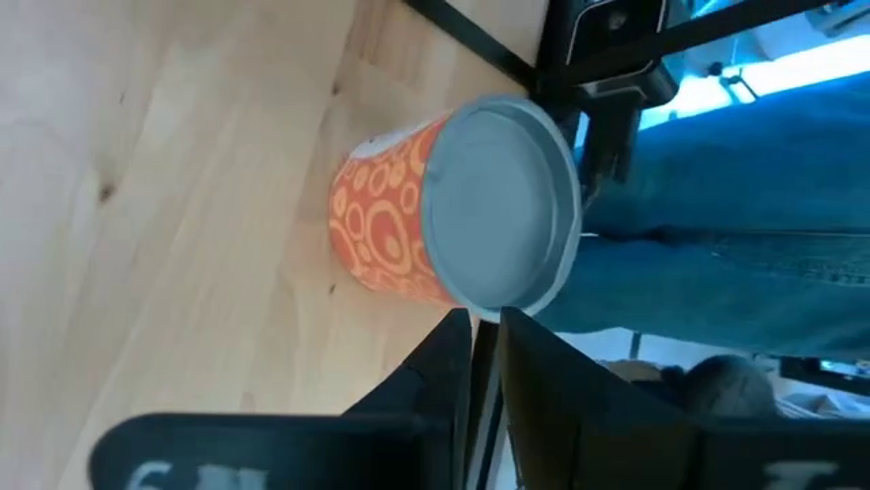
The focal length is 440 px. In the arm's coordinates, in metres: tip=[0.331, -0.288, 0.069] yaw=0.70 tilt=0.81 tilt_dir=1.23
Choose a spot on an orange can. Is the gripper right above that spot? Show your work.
Orange can: pixel (449, 204)
Spot straight below the gripper: (345, 307)
Error right in the image ≈ -0.001 m
Error up in the image ≈ 0.031 m
Image right, in the arm's axes = (cos(yaw), sin(yaw)) = (cos(0.70), sin(0.70)) = (0.765, 0.644)
Image up, in the arm's axes = (-sin(yaw), cos(yaw)) = (-0.644, 0.765)
Move = error right × image right + error up × image up = -0.001 × (0.765, 0.644) + 0.031 × (-0.644, 0.765) = (-0.021, 0.023) m
Goal = tip + move = (0.331, -0.288) + (-0.021, 0.023) = (0.310, -0.265) m
Length of the move = √((-0.021)² + 0.023²) = 0.031 m
Lined up (within 0.02 m)? 0.031 ≥ 0.02, so no
